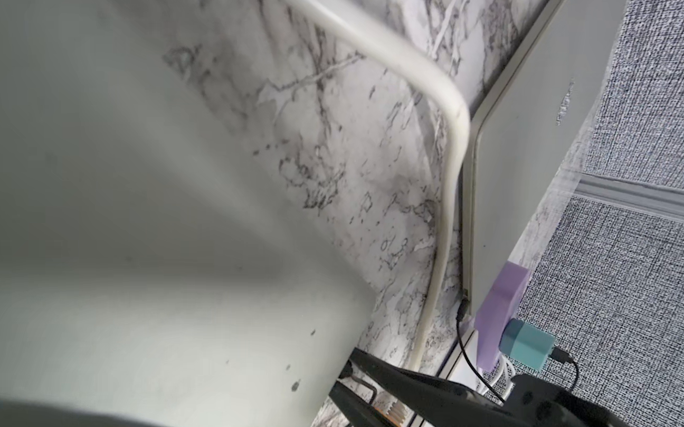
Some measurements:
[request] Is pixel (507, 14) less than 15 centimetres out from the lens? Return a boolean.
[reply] False
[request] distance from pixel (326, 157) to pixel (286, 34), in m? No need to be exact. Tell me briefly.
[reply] The actual distance between pixel (326, 157) and pixel (286, 34) is close to 0.04 metres.
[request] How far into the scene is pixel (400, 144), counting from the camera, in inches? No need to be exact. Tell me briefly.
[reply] Relative to the camera, pixel (400, 144) sits at a depth of 6 inches.
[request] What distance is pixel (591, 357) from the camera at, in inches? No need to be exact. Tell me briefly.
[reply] The distance from the camera to pixel (591, 357) is 29 inches.
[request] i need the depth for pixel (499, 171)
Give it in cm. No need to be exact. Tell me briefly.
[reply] Relative to the camera, pixel (499, 171) sits at a depth of 24 centimetres.
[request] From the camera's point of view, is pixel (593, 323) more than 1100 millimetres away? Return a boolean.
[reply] False
